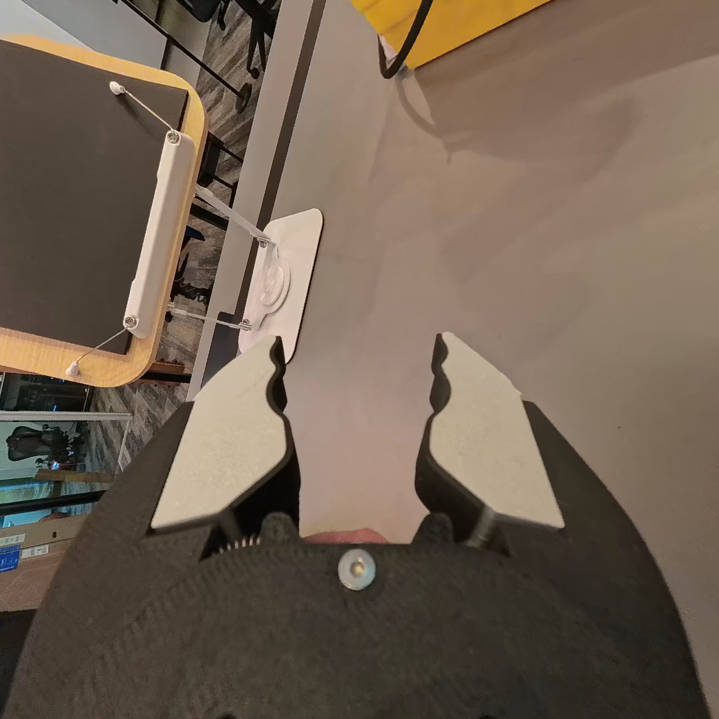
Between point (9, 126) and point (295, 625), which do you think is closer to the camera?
point (295, 625)

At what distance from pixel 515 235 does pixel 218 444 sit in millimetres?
255

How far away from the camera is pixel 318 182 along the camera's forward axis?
0.44 metres

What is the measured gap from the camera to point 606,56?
21.3 cm

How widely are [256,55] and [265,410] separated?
374.3cm

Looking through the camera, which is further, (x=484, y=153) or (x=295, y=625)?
(x=484, y=153)

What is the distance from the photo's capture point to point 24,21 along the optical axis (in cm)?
285.2

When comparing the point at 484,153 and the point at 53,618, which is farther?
the point at 484,153

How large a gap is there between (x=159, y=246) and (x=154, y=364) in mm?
2632

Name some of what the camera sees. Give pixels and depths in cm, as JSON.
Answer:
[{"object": "grey tabletop", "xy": [545, 272], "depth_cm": 21.9}]

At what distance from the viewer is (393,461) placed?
281 millimetres

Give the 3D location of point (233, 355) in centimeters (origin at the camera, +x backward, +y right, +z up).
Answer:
(-53.8, -22.5, 0.8)

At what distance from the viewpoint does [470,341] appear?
249 mm

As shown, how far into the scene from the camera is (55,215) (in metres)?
0.31

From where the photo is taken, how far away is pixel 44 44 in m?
0.31

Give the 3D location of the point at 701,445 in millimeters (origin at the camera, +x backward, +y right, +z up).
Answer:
(-157, 178, -45)

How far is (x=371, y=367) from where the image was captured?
316 mm

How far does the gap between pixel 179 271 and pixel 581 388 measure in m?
2.07
